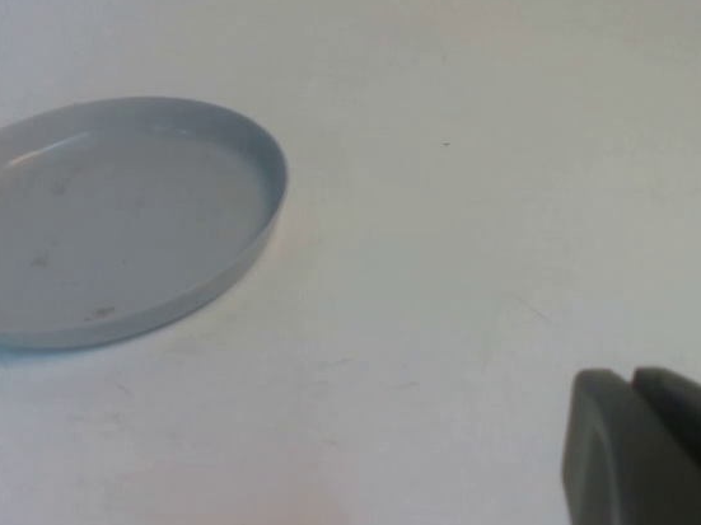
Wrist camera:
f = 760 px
- measured distance the point at 115,211 to the grey plate @ 98,219: 0.4 in.
- direct distance the point at 568,168–the point at 18,59: 14.8 in.
- front-most of the point at 18,59, the grey plate @ 98,219: The grey plate @ 98,219.
- straight-line distance the point at 37,441 to the point at 143,290: 3.4 in.
- the point at 78,226 → the point at 291,326 length: 5.2 in.
- camera-to-point at 143,290 distance: 13.8 in.
- the point at 78,226 range from camera: 15.3 in.
- depth excess of the point at 568,168 over the point at 37,441: 5.4 in.
